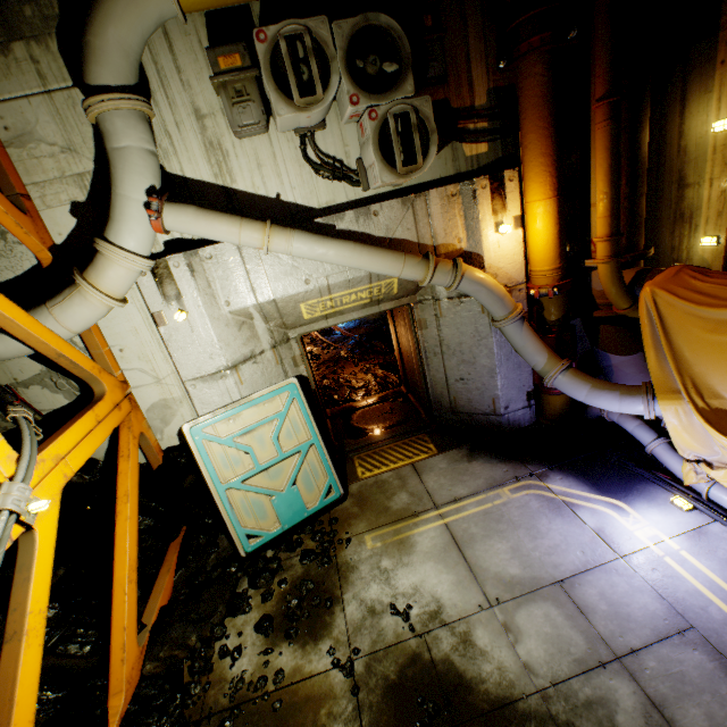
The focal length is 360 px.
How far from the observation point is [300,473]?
5.27 m

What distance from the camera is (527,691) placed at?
3059mm

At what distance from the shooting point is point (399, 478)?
5840mm

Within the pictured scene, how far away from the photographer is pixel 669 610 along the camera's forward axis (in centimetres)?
335

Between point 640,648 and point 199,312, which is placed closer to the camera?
point 640,648

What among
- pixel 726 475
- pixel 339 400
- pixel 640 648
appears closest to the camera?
pixel 640 648

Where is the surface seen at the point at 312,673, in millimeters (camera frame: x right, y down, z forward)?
(-496, 3037, 3566)

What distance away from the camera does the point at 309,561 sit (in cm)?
476

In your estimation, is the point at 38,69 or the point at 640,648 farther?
the point at 38,69

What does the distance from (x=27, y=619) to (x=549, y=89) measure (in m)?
7.36

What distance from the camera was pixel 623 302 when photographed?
15.8 feet

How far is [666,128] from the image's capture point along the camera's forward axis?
502 centimetres

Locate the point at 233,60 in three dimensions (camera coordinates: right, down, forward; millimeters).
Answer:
(-1419, -3302, 3965)

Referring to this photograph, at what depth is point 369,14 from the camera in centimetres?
387

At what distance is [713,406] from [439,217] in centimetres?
389

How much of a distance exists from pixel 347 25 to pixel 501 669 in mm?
6506

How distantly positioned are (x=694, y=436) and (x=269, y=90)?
242 inches

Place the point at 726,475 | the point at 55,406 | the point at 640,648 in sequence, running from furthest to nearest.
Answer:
the point at 55,406, the point at 726,475, the point at 640,648

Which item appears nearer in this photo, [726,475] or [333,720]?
[333,720]

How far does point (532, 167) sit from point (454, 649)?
5646 millimetres

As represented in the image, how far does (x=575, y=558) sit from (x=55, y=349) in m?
6.15

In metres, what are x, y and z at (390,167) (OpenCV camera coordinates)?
(0.32, -2.37, 4.39)

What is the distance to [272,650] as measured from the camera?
3852 millimetres
